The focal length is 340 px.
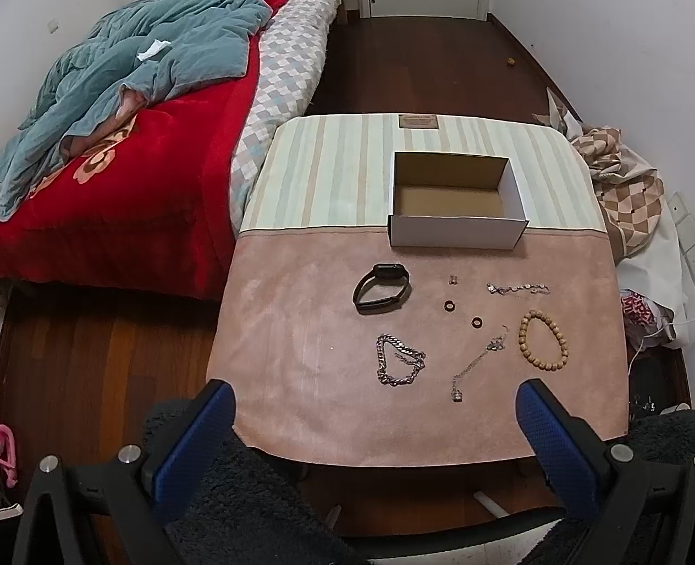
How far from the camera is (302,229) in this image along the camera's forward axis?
0.501m

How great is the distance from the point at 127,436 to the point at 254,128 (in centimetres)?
95.0

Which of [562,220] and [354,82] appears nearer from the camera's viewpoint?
[562,220]

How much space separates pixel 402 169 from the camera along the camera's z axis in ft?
1.597

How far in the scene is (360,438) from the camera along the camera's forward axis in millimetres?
360

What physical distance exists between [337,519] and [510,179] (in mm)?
814

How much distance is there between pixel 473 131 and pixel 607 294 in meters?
0.382

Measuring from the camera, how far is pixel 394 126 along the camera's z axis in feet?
1.931

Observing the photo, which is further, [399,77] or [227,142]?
[399,77]

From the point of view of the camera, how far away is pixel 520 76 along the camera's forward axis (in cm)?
141.1

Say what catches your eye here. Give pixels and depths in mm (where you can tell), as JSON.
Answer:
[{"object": "thin necklace", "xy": [495, 345]}, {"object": "pink mat", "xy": [291, 350], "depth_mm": 418}, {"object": "black wristband", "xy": [381, 289], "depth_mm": 442}, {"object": "empty white cardboard box", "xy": [456, 231], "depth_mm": 421}, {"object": "silver chain bracelet", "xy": [399, 367]}, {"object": "small silver bracelet", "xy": [524, 287]}]

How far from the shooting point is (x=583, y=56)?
93.4cm

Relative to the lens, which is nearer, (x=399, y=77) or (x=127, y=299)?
(x=127, y=299)

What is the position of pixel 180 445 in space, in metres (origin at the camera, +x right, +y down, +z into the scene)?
(-0.045, 0.042, 0.073)

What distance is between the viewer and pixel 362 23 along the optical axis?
185.5 cm

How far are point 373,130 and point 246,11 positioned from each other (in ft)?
2.189

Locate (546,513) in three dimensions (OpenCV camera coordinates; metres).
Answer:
(0.256, 0.310, 0.310)

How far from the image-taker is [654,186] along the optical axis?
63.4 cm
